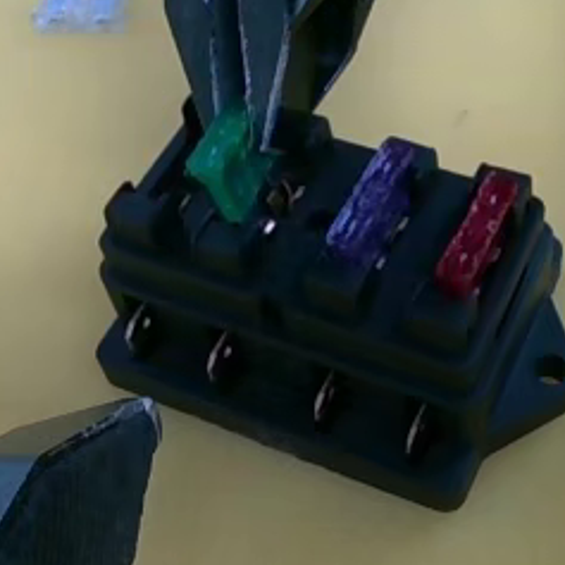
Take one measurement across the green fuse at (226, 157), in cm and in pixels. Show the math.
Real size ≈ 1.1 cm
Opposite edges: (201, 138), (264, 185)
Size in pixels = sqrt((264 - 201)^2 + (185 - 138)^2) = 79 px
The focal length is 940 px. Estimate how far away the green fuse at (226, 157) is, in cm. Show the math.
Distance from the camera = focal length * real size / size in pixels = 940 * 1.1 / 79 = 13.1 cm
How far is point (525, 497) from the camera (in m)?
0.148
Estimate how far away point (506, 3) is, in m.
0.202
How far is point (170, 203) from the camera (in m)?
0.136
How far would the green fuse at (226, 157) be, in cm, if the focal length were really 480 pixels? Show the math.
Distance from the camera = focal length * real size / size in pixels = 480 * 1.1 / 79 = 6.7 cm
